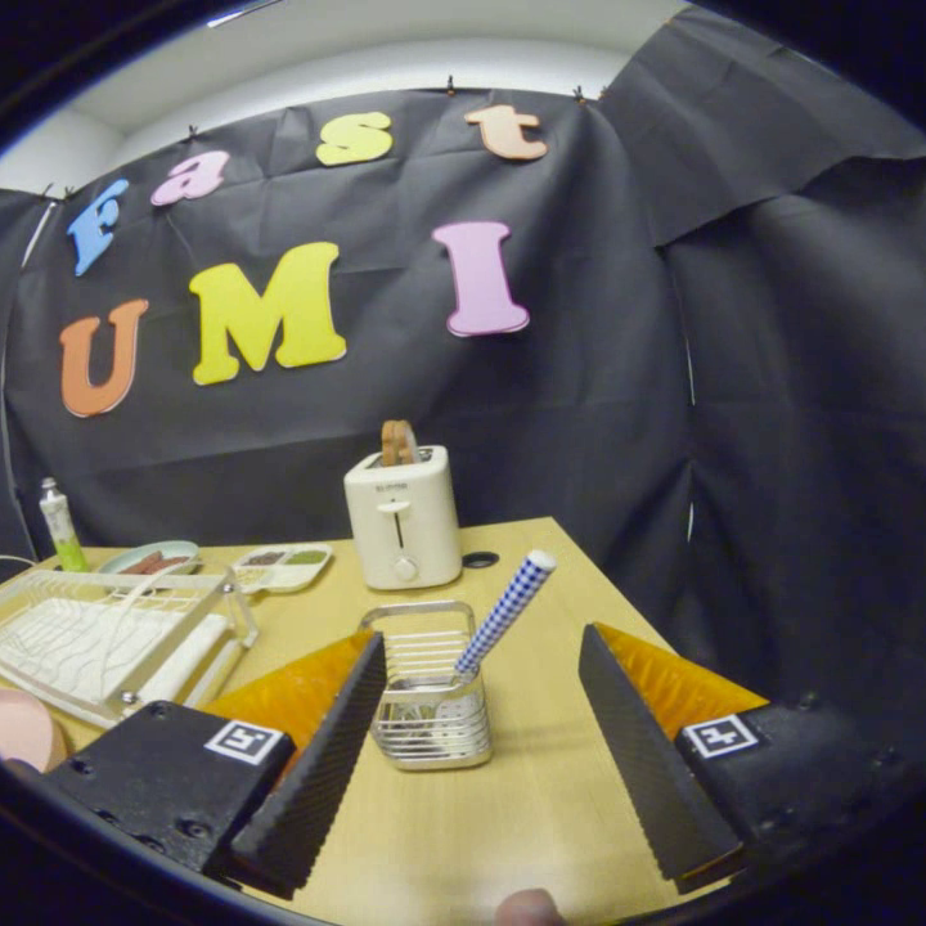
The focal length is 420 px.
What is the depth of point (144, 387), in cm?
66.3
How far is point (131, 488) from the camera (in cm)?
68.5
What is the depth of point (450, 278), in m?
0.76
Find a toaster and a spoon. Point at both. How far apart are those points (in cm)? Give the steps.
Toaster: pixel (403, 517), depth ≈ 45.9 cm
Spoon: pixel (506, 610), depth ≈ 19.0 cm
Offset in the image plane ≈ 10.3 cm
Depth offset = 45.9 - 19.0 = 26.9 cm
Straight-line distance = sqrt(offset in the image plane^2 + depth offset^2) = sqrt(10.3^2 + 26.9^2) = 28.8 cm
